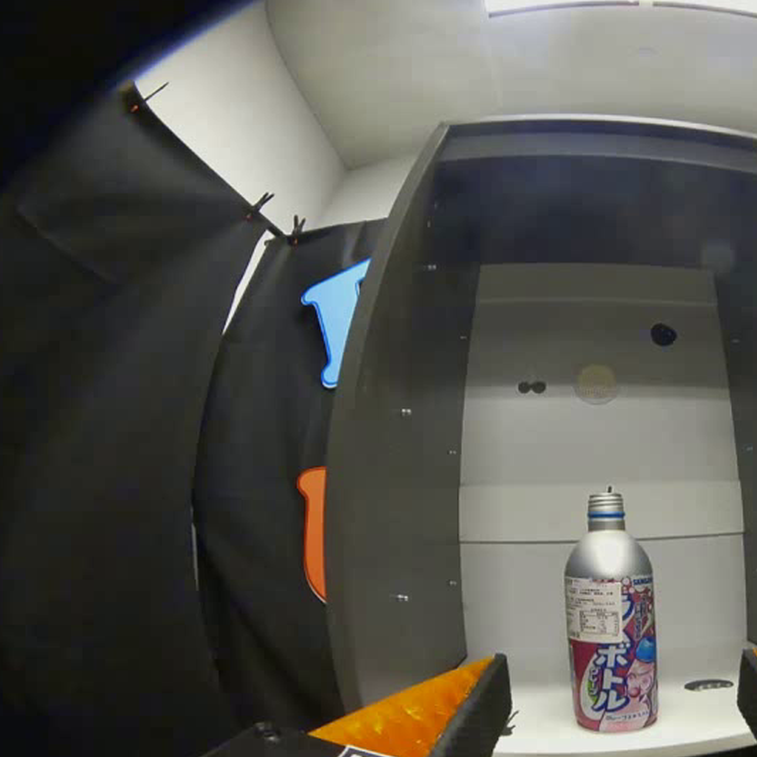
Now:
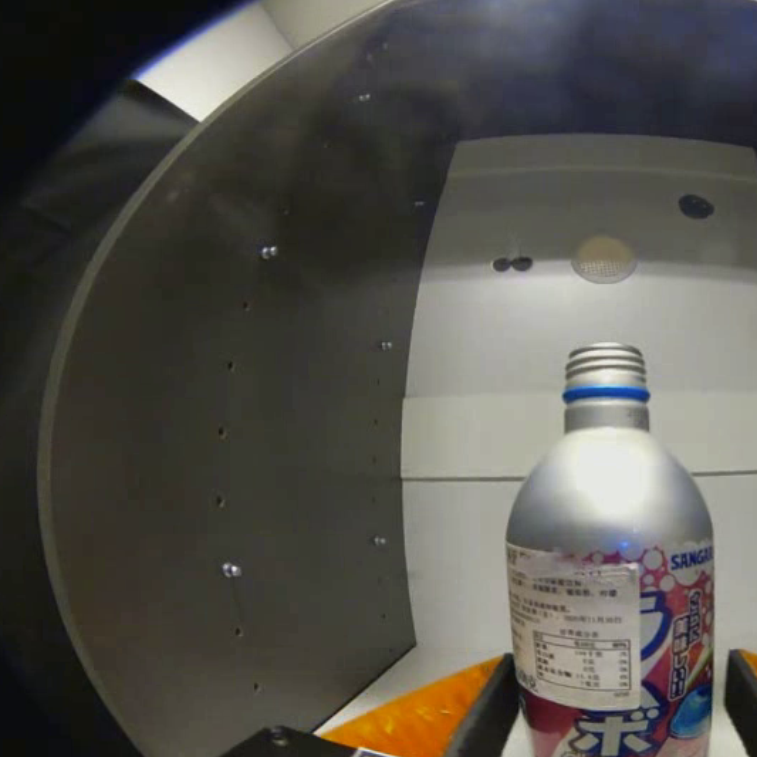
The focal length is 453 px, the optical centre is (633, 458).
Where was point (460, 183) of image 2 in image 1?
[487, 310]
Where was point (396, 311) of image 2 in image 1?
[451, 423]
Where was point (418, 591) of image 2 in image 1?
[469, 619]
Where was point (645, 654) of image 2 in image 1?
[624, 617]
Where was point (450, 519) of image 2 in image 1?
[491, 569]
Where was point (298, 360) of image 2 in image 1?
[414, 472]
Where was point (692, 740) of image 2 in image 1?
[647, 663]
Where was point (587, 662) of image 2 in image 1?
[601, 621]
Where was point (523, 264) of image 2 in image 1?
[539, 388]
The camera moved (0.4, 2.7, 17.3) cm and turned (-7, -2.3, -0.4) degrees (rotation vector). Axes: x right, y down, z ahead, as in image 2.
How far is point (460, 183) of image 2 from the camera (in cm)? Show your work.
Match in image 1: (487, 310)
Lens distortion: too large to triangulate
Depth ~ 36.5 cm
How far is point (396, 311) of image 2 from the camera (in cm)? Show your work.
Match in image 1: (451, 423)
Lens distortion: too large to triangulate
Depth ~ 30.6 cm
